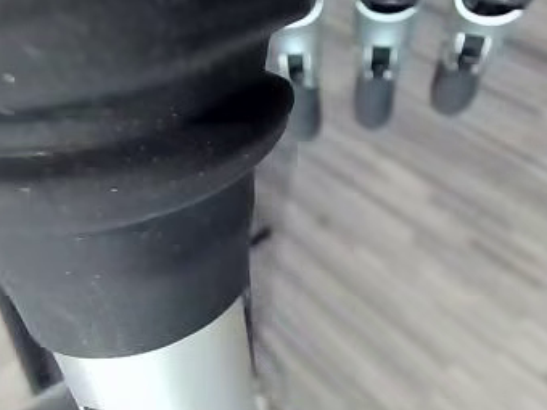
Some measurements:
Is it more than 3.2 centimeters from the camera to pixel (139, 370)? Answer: Yes.
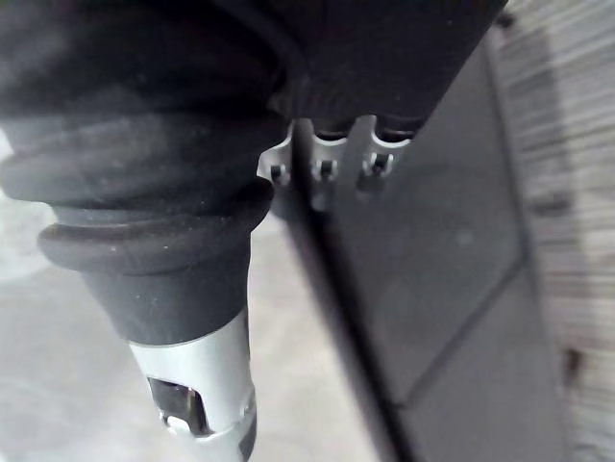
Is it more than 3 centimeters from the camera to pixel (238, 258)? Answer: Yes.
